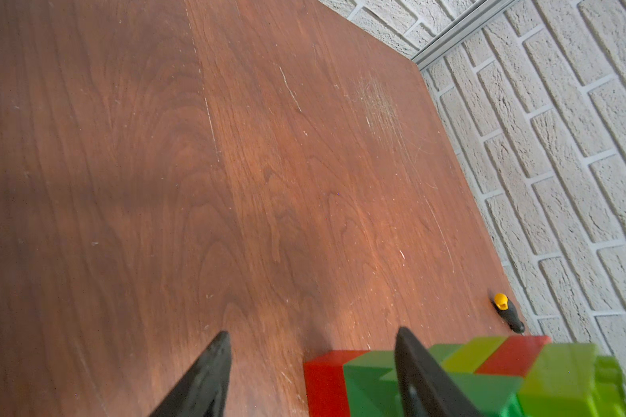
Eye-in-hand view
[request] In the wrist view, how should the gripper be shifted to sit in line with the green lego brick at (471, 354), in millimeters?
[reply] right: 74 / down: 37
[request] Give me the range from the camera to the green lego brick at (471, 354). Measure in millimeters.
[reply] 128
